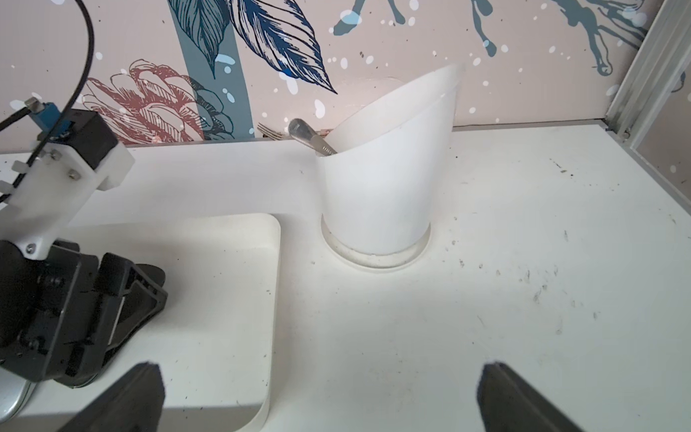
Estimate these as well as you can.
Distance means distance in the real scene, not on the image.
pixel (204, 31) to pixel (575, 273) straight line: 508mm
pixel (575, 273) depth estimate: 361mm
range pixel (431, 87) to pixel (128, 294): 300mm
direct distance pixel (303, 324)–pixel (465, 423): 143mm
farther from viewpoint pixel (204, 31) vs pixel (431, 87): pixel (204, 31)
lens-to-pixel (128, 294) distance: 255mm
camera depth of pixel (326, 374): 285mm
camera range to pixel (303, 324): 312mm
